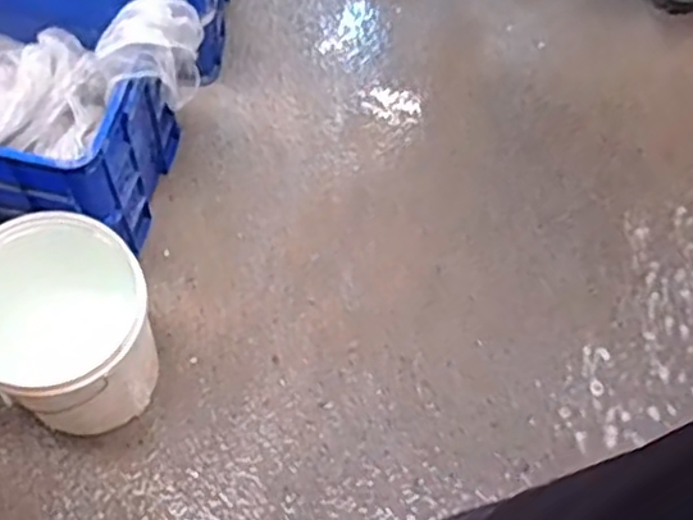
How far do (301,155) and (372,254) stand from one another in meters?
0.293

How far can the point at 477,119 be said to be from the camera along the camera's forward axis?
6.160 feet

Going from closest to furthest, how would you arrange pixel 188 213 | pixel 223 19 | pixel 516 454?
1. pixel 516 454
2. pixel 188 213
3. pixel 223 19

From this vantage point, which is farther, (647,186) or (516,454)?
(647,186)

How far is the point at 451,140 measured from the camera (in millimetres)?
1848

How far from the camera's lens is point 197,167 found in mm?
1737

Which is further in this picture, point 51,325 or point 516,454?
point 516,454

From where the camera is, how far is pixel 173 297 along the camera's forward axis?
1.588 meters

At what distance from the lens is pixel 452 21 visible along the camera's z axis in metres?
1.984

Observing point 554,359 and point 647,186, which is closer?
point 554,359

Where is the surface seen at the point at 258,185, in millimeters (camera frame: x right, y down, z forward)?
(-195, -163, 1743)

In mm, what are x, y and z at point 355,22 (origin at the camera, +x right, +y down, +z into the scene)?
(18, -574, 1983)

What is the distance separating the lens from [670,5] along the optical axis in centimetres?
206.9

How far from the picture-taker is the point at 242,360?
1547 millimetres

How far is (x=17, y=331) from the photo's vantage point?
1.212 metres

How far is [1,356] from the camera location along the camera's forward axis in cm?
120.1

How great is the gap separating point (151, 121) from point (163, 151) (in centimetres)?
15.3

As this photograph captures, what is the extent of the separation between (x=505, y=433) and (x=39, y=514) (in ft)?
2.895

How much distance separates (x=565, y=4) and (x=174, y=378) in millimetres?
1284

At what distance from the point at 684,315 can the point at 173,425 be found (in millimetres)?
1048

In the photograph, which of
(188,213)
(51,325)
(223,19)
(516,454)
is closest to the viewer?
(51,325)

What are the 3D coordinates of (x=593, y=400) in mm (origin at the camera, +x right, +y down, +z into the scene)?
(473, 272, 1553)

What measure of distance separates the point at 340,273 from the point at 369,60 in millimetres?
575
